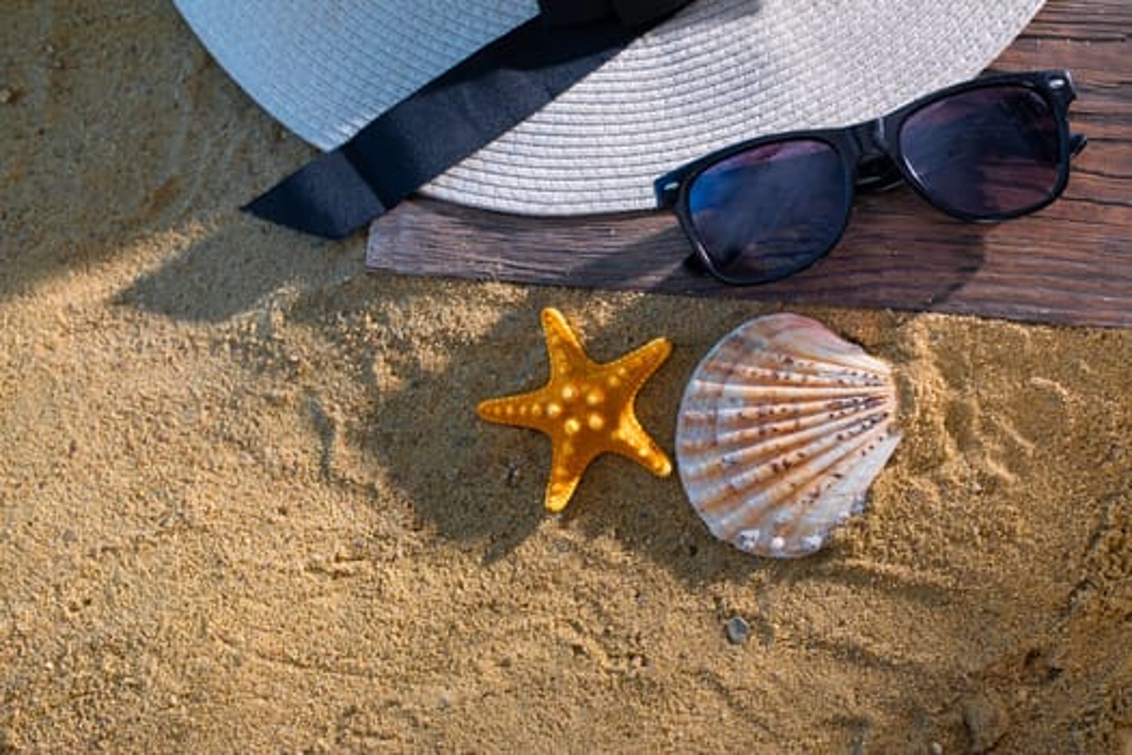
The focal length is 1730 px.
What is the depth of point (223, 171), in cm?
65.3
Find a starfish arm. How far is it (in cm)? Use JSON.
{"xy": [516, 410], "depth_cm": 61.0}
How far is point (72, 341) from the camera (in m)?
0.65
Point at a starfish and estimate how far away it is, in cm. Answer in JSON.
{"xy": [585, 408], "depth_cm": 60.6}
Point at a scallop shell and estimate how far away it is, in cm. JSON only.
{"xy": [783, 434], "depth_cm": 60.5}
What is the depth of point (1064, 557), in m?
0.60
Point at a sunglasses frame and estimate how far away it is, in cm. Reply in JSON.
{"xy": [874, 152], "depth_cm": 59.0}
